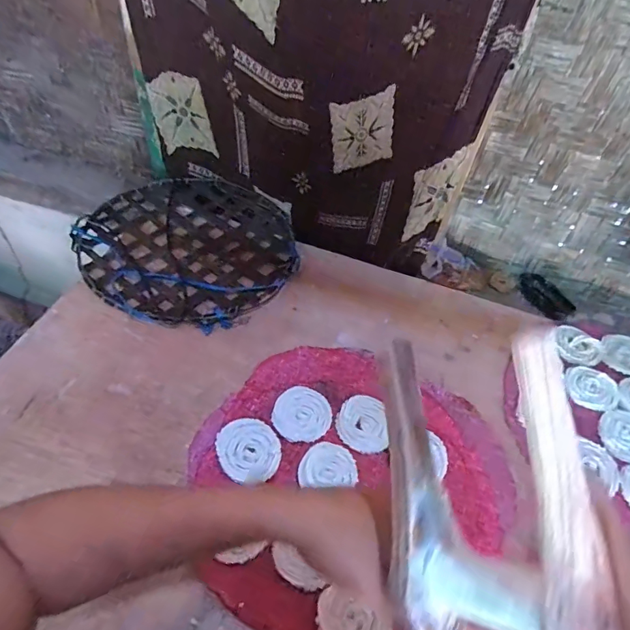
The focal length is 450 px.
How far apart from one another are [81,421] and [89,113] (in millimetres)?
800

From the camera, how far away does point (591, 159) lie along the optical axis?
751mm

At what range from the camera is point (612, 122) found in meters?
0.70

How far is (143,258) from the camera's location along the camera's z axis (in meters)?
0.76

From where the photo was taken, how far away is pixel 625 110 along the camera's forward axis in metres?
0.68

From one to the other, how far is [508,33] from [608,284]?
1.937 ft

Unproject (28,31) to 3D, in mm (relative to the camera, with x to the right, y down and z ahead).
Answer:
(-617, -610, 959)

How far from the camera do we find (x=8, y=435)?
0.54 meters

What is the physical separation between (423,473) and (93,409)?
1.545 ft

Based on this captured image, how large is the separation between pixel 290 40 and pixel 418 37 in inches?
7.08

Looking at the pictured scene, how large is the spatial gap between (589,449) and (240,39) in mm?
771

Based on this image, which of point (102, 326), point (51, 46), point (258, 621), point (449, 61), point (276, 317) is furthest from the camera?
point (51, 46)

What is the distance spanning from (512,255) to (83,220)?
32.90 inches

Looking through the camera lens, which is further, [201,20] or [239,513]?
[201,20]

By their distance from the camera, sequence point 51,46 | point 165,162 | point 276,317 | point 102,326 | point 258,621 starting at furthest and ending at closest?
point 51,46 → point 165,162 → point 276,317 → point 102,326 → point 258,621

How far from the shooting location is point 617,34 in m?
0.62

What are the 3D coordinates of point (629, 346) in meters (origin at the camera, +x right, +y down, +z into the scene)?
(0.515, 0.052, 0.731)

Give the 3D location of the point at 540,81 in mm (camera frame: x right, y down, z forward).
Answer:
(349, -361, 690)

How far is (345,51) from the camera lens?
622 mm

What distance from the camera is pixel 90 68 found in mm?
970

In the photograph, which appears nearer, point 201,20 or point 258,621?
point 258,621

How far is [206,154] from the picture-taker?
866 mm

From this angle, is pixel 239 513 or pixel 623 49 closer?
pixel 239 513
